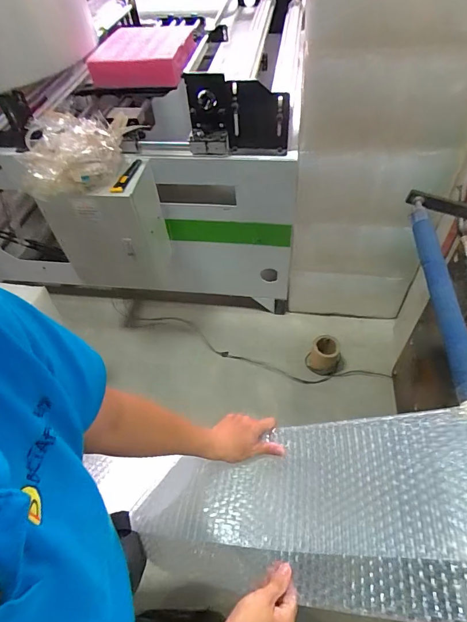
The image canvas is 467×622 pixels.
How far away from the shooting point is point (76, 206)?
1.121m

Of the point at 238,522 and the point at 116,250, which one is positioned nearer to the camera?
the point at 238,522

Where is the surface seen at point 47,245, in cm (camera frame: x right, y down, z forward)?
(-80.7, -28.3, 163.7)

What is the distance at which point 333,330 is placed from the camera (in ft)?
5.212

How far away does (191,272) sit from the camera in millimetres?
1567

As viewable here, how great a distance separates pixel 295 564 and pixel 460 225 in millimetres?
771

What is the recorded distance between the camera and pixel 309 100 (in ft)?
3.426

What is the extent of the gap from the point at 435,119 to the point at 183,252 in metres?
0.919

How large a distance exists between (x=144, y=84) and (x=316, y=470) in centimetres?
131.9

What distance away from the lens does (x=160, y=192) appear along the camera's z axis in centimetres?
127.2

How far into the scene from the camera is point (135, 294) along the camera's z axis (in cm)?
176.4

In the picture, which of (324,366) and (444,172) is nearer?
(444,172)

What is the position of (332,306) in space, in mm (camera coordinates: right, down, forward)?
(424, -18, 1612)

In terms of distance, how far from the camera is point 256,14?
1662mm

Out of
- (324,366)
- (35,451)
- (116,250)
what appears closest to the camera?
(35,451)

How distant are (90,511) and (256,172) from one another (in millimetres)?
1073

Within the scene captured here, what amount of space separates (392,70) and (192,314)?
1.122 m

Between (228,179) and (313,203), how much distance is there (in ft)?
1.044

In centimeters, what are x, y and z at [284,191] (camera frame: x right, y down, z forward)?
(16.5, -38.8, 122.6)

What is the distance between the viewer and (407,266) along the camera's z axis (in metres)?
1.394

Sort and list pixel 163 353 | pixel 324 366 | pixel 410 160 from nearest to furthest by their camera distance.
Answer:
pixel 410 160 < pixel 324 366 < pixel 163 353

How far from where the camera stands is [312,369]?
4.976ft

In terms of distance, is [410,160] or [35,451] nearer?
[35,451]
